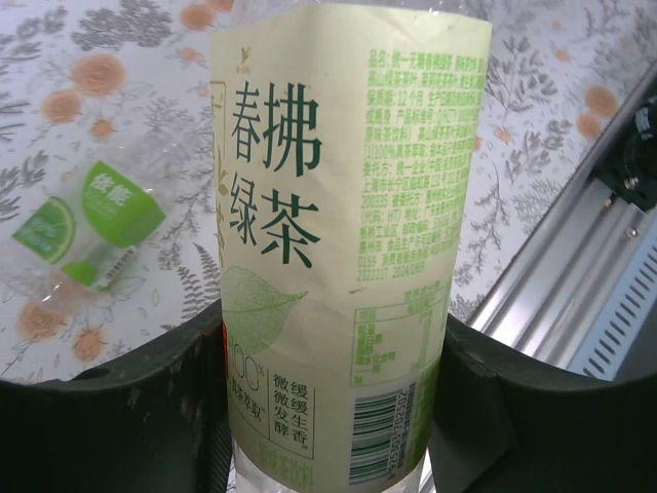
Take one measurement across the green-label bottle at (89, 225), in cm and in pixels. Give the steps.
Real size ≈ 17.8 cm
Edges: (25, 296), (182, 126)
Size in pixels = √((182 - 25)² + (296 - 126)²) = 231 px
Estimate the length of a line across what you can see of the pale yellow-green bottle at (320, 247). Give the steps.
Real size ≈ 5.1 cm
Edges: (218, 238), (455, 260)
Size in pixels = √((455 - 218)² + (260 - 238)²) = 238 px
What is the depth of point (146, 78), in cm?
35.2
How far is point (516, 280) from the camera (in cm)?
36.2
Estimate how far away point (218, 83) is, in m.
0.077
